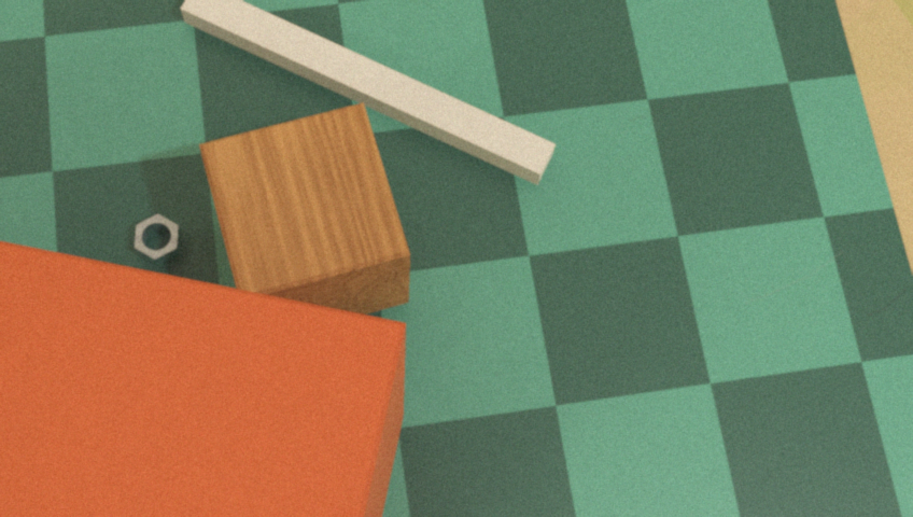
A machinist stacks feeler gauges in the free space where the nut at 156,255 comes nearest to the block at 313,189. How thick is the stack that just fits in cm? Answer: 1.1
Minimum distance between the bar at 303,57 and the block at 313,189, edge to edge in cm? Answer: 1.4
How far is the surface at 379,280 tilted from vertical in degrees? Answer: 0
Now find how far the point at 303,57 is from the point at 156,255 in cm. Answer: 6.0
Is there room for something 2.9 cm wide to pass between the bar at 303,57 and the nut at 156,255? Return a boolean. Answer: True
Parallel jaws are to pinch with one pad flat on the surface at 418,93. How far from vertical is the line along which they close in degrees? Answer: 0
